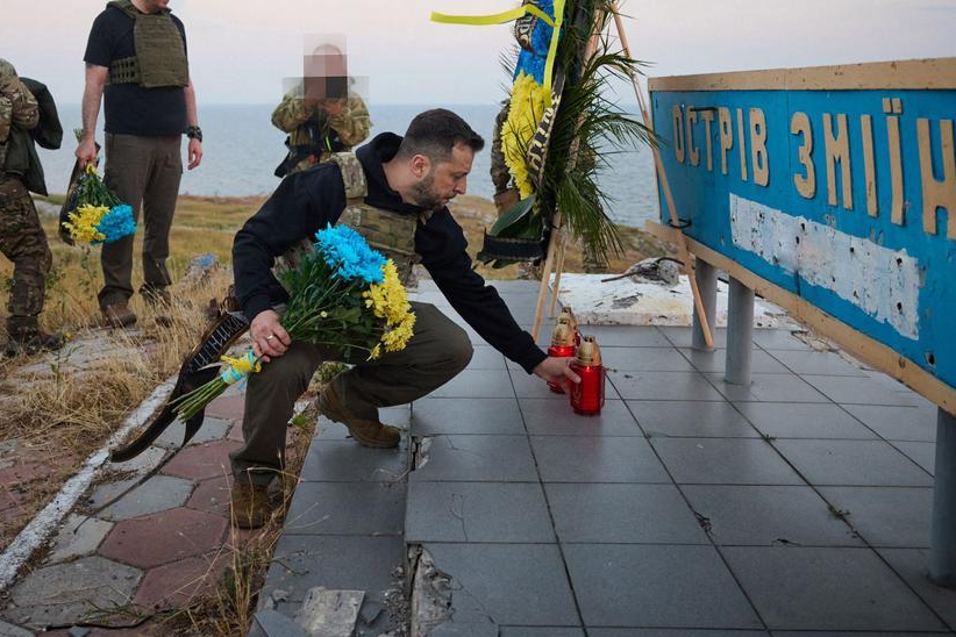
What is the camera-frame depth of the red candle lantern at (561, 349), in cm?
407.8
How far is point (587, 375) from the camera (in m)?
4.008
